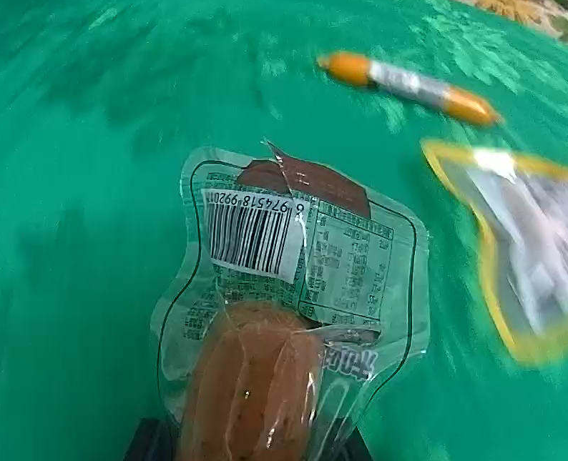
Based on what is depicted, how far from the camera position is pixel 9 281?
148 millimetres

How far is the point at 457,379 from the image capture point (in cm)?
13.5

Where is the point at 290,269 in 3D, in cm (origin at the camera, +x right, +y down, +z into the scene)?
(0.1, 0.9, 9.9)

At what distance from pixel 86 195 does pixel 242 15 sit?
0.602 feet

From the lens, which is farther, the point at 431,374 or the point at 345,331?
the point at 431,374

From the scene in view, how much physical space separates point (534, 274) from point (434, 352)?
5.1 centimetres

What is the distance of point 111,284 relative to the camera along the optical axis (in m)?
0.150

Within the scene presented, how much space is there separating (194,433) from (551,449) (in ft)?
0.407

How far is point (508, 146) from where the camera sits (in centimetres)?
21.6

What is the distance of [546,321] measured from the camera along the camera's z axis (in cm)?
14.5

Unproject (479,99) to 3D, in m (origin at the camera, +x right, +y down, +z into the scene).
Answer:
(0.106, -0.075, 0.219)

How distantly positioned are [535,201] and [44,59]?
0.294 m

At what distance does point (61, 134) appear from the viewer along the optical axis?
202mm

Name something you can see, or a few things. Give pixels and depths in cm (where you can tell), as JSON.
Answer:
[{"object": "clear vacuum packet", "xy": [285, 287]}, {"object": "orange sausage stick", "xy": [405, 82], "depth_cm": 22.3}]

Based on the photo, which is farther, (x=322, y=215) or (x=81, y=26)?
(x=81, y=26)

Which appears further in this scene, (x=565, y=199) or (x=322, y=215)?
(x=565, y=199)

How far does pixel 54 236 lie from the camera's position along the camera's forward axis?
0.162m

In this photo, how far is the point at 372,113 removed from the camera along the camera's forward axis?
8.61 inches
